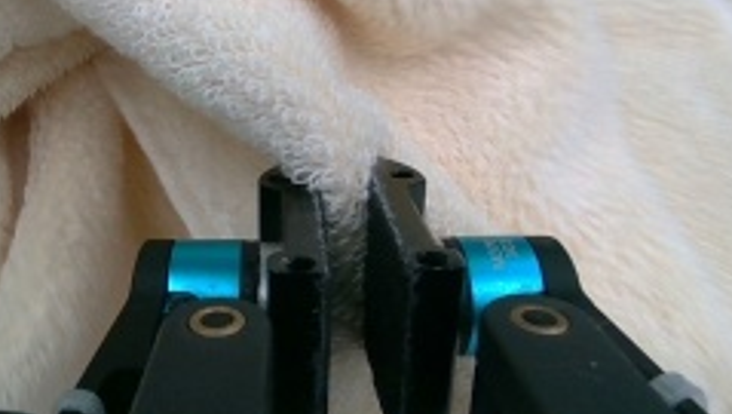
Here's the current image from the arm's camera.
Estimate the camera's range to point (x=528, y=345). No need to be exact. about 7 cm
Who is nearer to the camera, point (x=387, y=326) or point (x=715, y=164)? point (x=387, y=326)
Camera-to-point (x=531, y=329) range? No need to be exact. about 7 cm
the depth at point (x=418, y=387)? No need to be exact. about 8 cm
